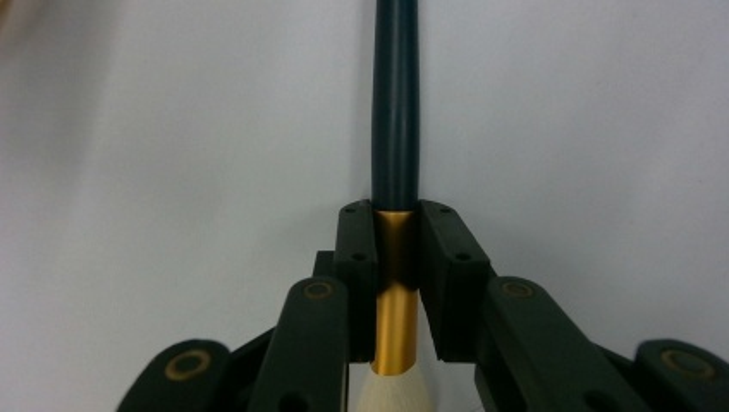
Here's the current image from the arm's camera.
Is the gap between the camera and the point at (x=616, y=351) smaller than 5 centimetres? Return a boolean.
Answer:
false
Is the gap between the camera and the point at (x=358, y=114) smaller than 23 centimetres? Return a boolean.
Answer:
true
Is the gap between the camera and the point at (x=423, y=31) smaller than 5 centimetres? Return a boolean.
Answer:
false
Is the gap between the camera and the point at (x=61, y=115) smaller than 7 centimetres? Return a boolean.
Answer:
false
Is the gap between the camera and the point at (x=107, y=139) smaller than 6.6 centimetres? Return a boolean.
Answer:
false
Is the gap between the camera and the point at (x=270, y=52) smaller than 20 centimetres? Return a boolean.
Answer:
true
